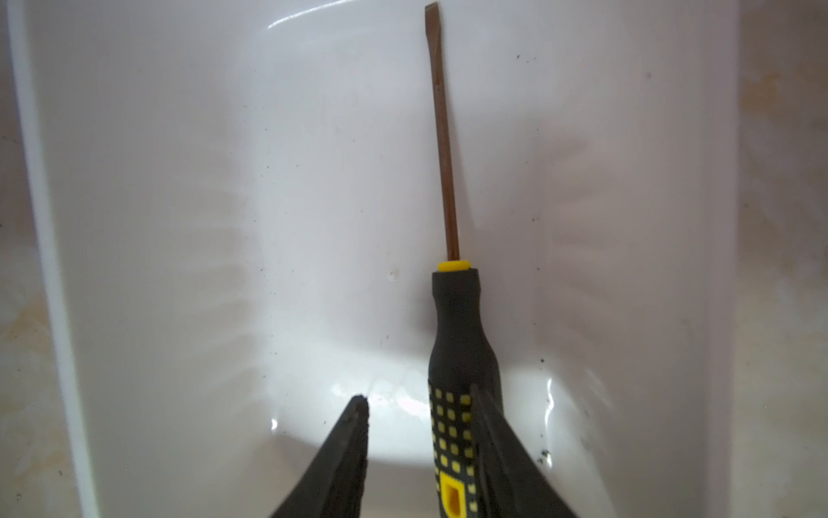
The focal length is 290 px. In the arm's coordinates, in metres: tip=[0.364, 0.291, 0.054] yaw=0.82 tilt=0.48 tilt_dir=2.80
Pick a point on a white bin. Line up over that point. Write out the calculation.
White bin: pixel (179, 225)
Going straight down, the gripper lands at: (421, 395)
Gap right in the picture ≈ -0.088 m
Gap up in the picture ≈ 0.060 m
Picture right, in the arm's axes = (cos(yaw), sin(yaw)) = (cos(0.82), sin(0.82)) = (0.682, 0.731)
Picture up, in the arm's axes = (-sin(yaw), cos(yaw)) = (-0.731, 0.682)
Move = gap right × picture right + gap up × picture up = -0.088 × (0.682, 0.731) + 0.060 × (-0.731, 0.682) = (-0.104, -0.023) m
Goal = tip + move = (0.364, 0.291) + (-0.104, -0.023) = (0.260, 0.268) m
Distance to move = √((-0.104)² + (-0.023)²) = 0.107 m
Lined up before moving (within 0.02 m)? 0.107 ≥ 0.02, so no
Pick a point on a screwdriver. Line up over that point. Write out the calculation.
Screwdriver: pixel (452, 323)
Going straight down, the gripper lands at: (421, 395)
Gap right in the picture ≈ 0.012 m
Gap up in the picture ≈ 0.026 m
Picture right, in the arm's axes = (cos(yaw), sin(yaw)) = (cos(0.82), sin(0.82)) = (0.682, 0.731)
Picture up, in the arm's axes = (-sin(yaw), cos(yaw)) = (-0.731, 0.682)
Move = gap right × picture right + gap up × picture up = 0.012 × (0.682, 0.731) + 0.026 × (-0.731, 0.682) = (-0.011, 0.027) m
Goal = tip + move = (0.364, 0.291) + (-0.011, 0.027) = (0.353, 0.318) m
Distance to move = √((-0.011)² + 0.027²) = 0.029 m
Lined up before moving (within 0.02 m)? 0.029 ≥ 0.02, so no
